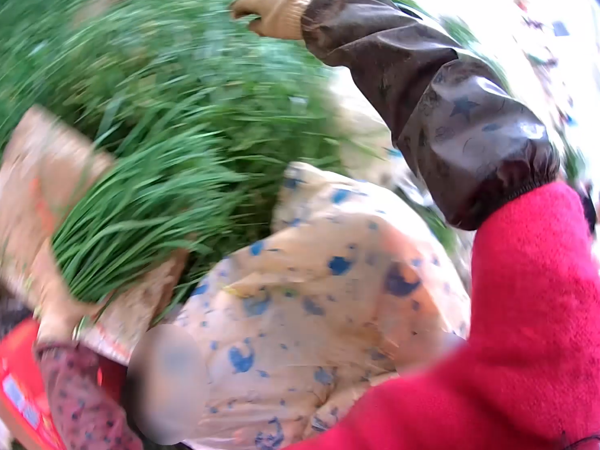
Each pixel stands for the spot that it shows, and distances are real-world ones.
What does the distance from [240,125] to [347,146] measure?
0.866ft

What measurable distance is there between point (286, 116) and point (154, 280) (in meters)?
0.396

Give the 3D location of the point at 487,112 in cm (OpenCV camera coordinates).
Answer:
(12.3, -7.4, 11.5)

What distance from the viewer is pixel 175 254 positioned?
14.36 inches

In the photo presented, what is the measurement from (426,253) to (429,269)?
0.020m

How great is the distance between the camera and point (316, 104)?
0.508 metres

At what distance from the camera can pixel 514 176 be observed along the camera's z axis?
10.7 centimetres

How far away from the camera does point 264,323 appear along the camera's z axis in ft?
1.265

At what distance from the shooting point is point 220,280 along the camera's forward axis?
0.423 metres

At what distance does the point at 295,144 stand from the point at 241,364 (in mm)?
431

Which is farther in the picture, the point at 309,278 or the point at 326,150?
the point at 326,150

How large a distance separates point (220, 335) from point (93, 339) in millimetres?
252

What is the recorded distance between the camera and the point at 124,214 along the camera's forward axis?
0.278m

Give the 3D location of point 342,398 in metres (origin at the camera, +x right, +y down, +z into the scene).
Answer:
(0.059, 0.233, 0.270)

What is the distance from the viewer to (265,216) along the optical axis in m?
0.567

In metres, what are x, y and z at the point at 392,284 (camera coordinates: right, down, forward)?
(0.112, 0.071, 0.280)

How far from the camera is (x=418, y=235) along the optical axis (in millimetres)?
285

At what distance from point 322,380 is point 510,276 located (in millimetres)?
354

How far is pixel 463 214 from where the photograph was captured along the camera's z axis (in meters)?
0.143
